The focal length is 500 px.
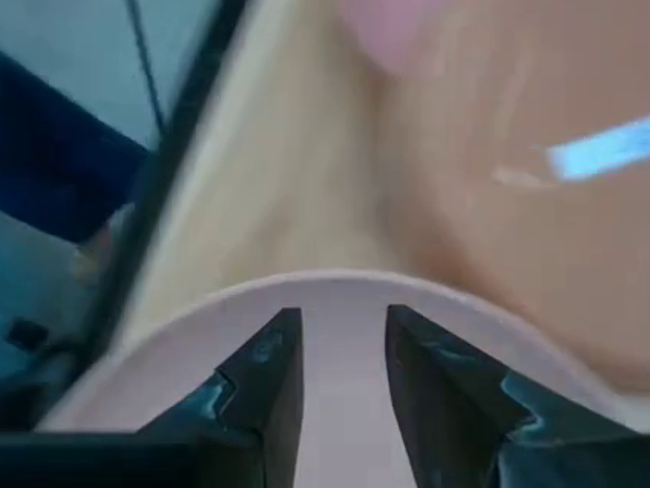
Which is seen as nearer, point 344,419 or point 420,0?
point 344,419

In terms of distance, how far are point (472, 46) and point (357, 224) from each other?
0.10m

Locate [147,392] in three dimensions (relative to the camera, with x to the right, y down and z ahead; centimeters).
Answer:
(-6.7, 5.6, 18.1)

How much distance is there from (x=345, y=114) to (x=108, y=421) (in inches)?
6.31

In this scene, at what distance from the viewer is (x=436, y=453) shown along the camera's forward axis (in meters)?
0.08

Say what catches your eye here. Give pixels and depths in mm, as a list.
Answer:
- peach plate (331, 323): 190 mm

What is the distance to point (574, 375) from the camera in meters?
0.18

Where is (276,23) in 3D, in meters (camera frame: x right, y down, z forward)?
(-0.024, -0.108, 0.245)

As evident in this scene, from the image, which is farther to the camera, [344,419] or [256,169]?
[256,169]

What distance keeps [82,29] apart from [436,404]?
110.7 cm

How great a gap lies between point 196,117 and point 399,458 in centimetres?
16.7

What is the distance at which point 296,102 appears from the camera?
0.23m

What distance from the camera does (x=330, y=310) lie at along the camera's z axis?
0.623ft

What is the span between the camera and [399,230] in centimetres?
20.8

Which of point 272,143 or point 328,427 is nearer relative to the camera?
point 328,427

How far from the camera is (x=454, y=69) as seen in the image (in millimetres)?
232

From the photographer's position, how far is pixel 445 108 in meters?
0.23

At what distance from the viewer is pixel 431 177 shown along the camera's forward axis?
216 mm
